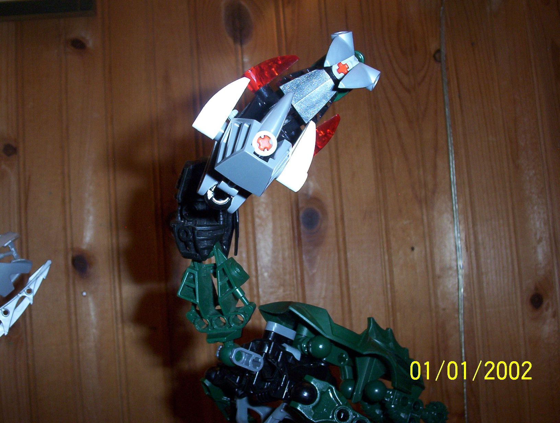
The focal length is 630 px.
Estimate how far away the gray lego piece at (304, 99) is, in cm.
22.9
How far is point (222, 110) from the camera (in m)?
0.200
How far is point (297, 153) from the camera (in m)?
0.204
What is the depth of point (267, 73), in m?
0.223
